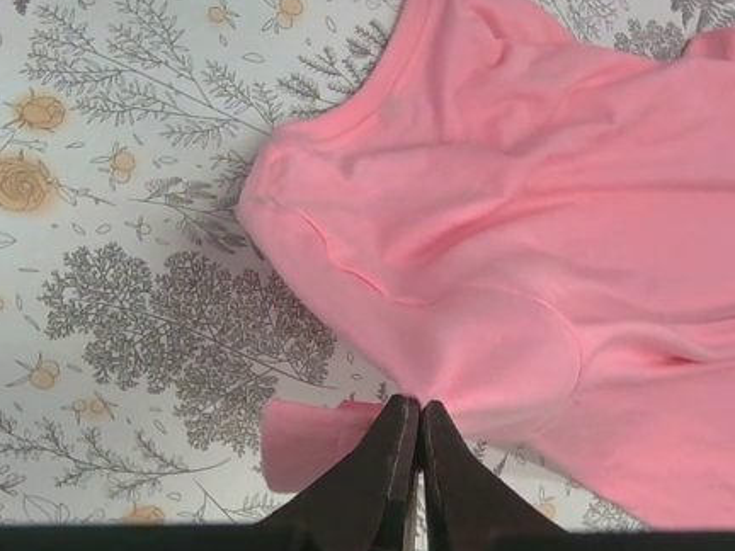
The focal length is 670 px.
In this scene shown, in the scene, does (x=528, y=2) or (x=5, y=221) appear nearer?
(x=5, y=221)

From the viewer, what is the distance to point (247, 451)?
37.5 centimetres

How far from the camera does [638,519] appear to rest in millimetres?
439

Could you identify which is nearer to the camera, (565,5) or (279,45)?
(279,45)

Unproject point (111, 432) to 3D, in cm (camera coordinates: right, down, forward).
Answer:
(-13.5, 8.4, 35.7)

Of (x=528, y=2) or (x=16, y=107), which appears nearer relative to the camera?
(x=16, y=107)

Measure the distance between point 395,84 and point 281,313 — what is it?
0.152 meters

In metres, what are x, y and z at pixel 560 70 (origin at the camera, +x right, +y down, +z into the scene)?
(0.124, -0.131, 0.429)

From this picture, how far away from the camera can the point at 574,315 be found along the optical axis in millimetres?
411

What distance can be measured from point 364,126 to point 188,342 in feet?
0.521

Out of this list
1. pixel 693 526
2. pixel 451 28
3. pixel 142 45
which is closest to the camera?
pixel 142 45

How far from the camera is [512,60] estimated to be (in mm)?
422

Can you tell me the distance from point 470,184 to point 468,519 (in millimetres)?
342

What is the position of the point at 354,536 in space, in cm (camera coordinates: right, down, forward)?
(-0.1, 2.9, 7.1)

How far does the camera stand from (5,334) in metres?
0.349

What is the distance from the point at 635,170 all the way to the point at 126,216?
32.1 centimetres

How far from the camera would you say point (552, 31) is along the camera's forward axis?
43.8cm

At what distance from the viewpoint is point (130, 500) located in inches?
14.06

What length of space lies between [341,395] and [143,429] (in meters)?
0.109

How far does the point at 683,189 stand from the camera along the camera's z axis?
1.509 feet

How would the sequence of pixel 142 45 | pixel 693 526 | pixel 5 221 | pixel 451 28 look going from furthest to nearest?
pixel 693 526 → pixel 451 28 → pixel 142 45 → pixel 5 221

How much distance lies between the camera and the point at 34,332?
35.2 cm
